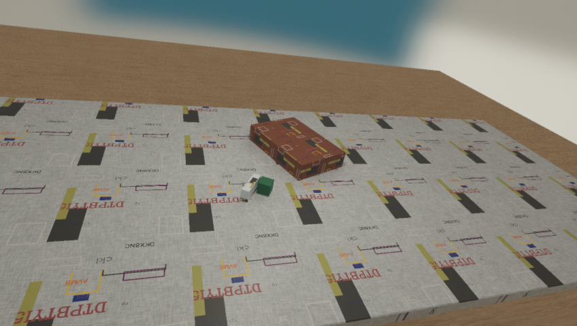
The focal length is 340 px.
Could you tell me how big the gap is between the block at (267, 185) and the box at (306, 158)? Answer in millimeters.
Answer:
87
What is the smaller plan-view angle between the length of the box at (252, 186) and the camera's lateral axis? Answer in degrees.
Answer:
73
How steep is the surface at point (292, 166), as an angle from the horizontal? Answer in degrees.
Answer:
90
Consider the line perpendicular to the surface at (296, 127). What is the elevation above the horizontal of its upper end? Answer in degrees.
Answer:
90
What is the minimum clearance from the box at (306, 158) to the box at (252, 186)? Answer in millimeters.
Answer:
108
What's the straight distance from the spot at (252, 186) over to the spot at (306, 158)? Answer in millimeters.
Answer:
188
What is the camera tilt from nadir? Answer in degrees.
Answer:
59
